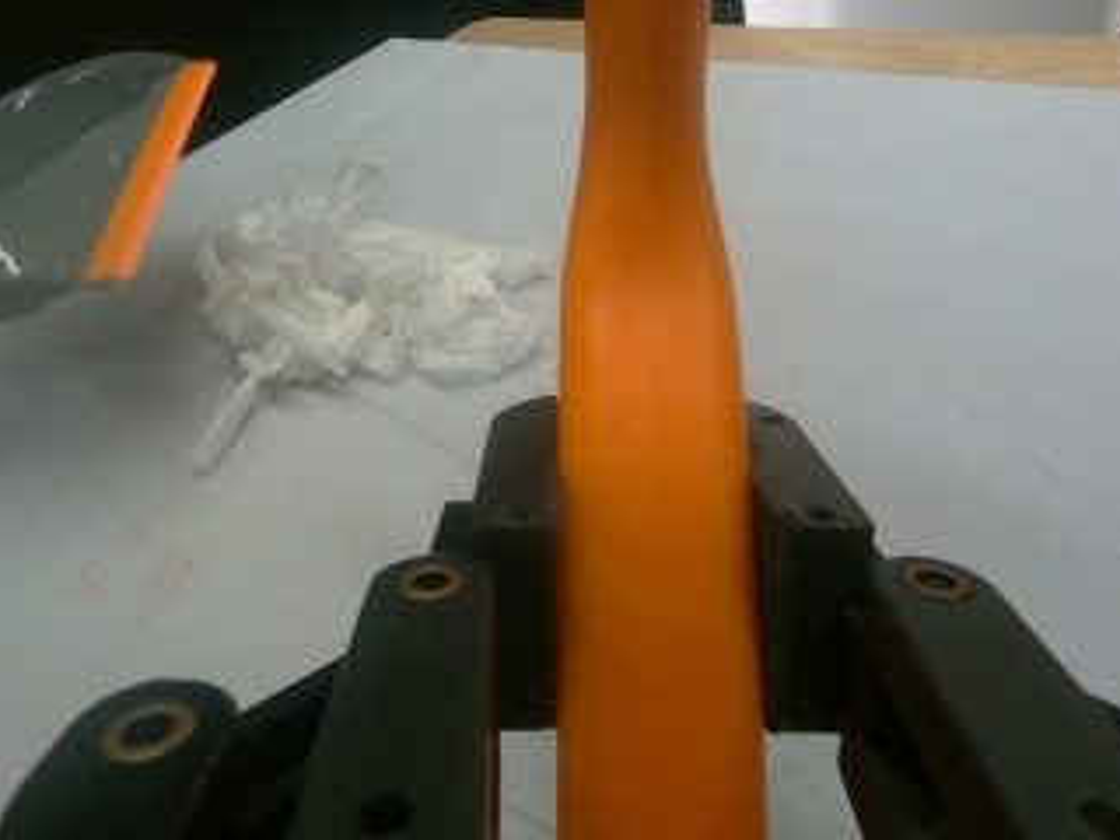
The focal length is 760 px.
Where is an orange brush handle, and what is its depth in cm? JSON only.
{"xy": [659, 670], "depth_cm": 7.8}
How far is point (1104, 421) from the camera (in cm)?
21.1
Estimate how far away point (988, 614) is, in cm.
6.6
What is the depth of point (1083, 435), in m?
0.210
